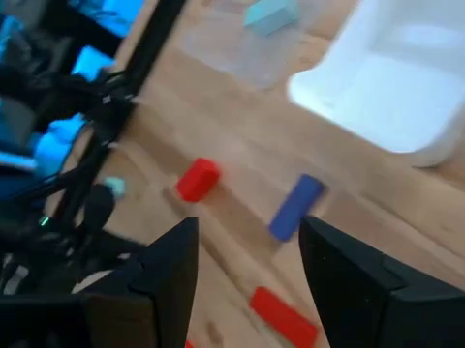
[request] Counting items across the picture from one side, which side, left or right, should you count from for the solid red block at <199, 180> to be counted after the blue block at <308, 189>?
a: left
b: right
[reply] b
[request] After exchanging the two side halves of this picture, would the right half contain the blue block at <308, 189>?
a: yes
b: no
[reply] b
